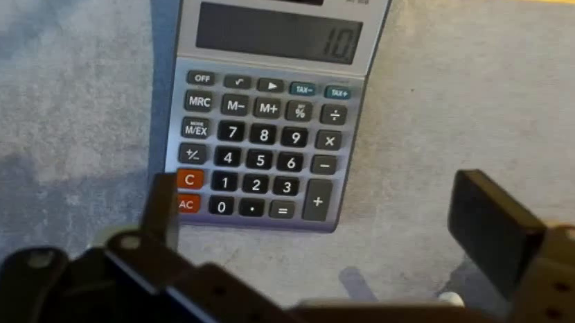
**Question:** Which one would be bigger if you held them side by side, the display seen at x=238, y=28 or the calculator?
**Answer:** calculator

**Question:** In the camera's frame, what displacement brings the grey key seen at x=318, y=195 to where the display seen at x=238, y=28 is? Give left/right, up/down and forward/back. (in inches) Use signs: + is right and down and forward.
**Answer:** (-1.8, -3.4, -1.2)

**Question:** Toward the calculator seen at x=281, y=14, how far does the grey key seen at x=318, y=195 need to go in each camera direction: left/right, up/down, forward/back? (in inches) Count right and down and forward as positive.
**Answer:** (-1.0, -3.6, -1.3)

